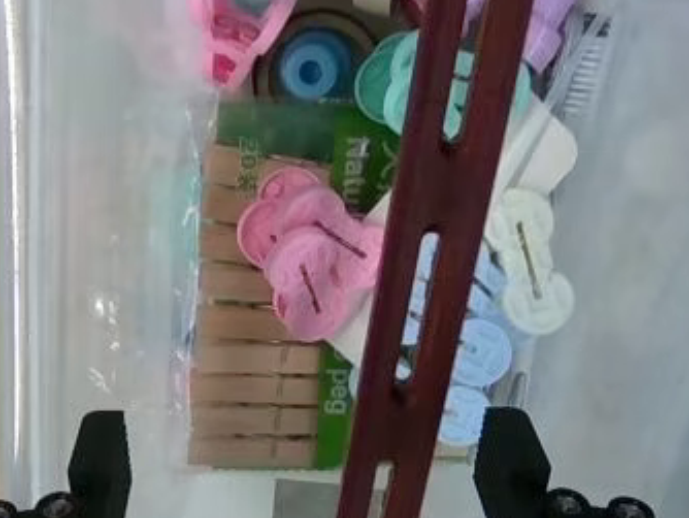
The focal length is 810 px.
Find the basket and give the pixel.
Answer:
(13, 104)

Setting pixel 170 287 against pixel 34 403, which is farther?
pixel 170 287

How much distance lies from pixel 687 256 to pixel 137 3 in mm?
241

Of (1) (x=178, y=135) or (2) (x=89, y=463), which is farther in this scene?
(1) (x=178, y=135)

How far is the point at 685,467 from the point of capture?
1.235ft

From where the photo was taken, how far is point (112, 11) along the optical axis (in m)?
0.31

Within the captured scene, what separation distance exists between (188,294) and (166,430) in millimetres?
64

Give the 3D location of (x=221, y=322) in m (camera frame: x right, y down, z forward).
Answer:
(-0.049, 0.026, 0.322)

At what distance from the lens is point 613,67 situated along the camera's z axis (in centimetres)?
32.4

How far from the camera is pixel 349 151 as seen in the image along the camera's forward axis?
0.31m

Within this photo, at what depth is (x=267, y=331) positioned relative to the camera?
0.32 meters

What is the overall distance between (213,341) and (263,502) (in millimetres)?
85

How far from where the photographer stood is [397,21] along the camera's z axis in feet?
1.02

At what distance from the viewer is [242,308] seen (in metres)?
0.32

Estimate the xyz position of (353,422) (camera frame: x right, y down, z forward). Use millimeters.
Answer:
(2, 36, 177)

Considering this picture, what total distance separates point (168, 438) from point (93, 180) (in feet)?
0.38

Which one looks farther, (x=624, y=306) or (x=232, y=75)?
(x=624, y=306)

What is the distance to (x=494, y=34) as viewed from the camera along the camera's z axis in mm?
156

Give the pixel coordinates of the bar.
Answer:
[417, 269]
